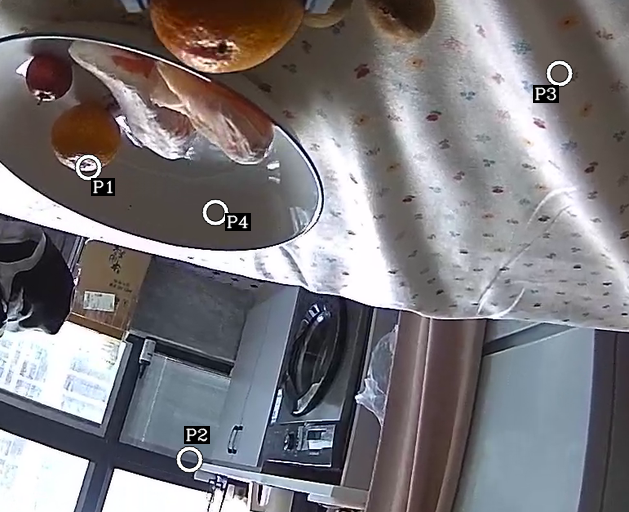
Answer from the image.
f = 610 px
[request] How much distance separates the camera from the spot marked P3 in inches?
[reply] Around 9.1 inches
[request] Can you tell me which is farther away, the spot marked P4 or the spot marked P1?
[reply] The spot marked P4
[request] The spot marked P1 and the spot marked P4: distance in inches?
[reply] Around 3.6 inches
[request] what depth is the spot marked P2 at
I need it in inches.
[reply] Around 110.2 inches
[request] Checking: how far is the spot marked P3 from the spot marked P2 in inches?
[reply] Around 112.7 inches
